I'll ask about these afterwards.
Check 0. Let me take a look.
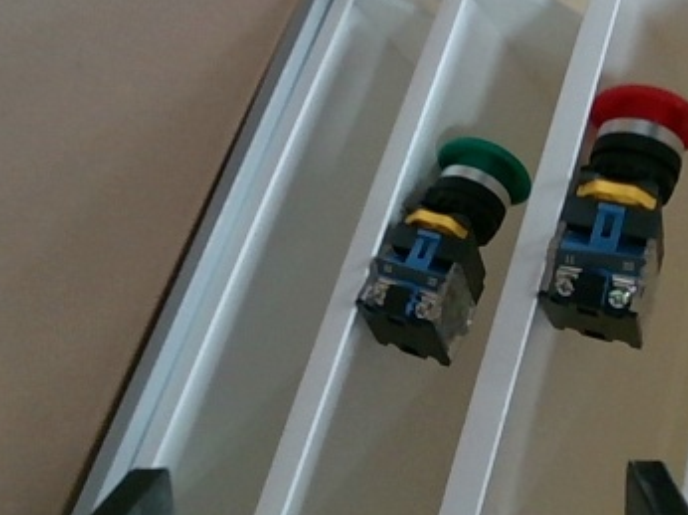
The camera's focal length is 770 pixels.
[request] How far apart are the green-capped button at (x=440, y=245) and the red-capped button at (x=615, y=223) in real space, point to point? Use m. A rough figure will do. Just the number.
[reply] 0.06
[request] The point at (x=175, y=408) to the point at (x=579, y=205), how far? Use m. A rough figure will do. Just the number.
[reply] 0.17
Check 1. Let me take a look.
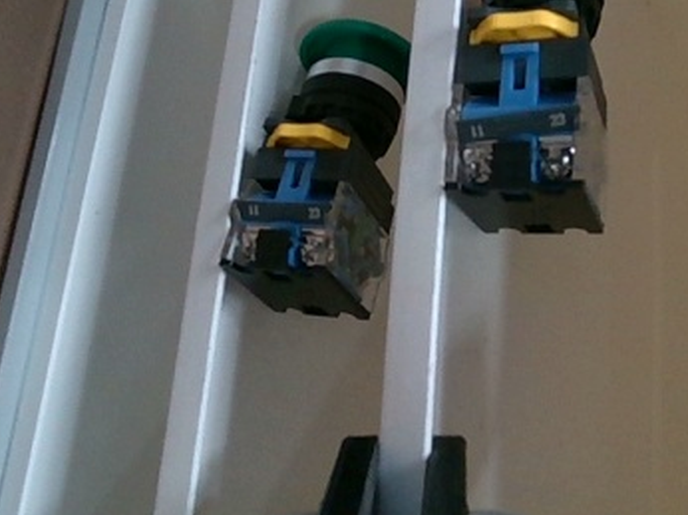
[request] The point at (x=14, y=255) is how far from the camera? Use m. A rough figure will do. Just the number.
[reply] 0.25
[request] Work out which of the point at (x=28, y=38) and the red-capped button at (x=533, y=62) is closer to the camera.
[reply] red-capped button at (x=533, y=62)
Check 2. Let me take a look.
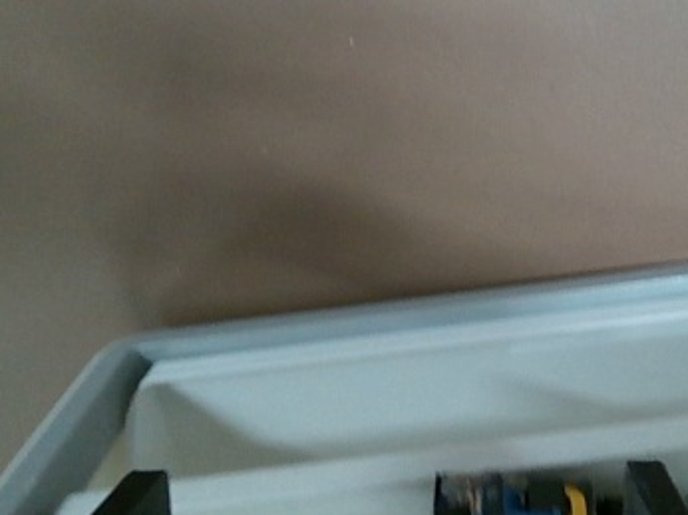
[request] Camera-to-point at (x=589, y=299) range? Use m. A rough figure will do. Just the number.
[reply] 0.26
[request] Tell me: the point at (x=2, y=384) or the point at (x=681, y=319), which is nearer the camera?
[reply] point at (x=681, y=319)
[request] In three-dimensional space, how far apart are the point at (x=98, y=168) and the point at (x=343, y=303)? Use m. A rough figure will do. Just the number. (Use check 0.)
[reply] 0.10
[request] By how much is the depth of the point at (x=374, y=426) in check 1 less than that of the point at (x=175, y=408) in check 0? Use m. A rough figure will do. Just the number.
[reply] 0.06
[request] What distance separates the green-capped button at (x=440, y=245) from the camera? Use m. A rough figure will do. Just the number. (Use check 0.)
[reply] 0.26
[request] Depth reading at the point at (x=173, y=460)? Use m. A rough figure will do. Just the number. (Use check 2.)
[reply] 0.29
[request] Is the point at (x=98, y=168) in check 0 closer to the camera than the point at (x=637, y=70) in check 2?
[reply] no
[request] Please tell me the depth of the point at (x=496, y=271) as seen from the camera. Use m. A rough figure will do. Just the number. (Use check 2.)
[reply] 0.28
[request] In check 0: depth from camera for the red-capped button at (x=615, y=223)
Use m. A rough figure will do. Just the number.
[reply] 0.21
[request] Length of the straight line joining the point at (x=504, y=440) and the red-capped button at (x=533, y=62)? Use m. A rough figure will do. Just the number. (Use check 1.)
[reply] 0.09
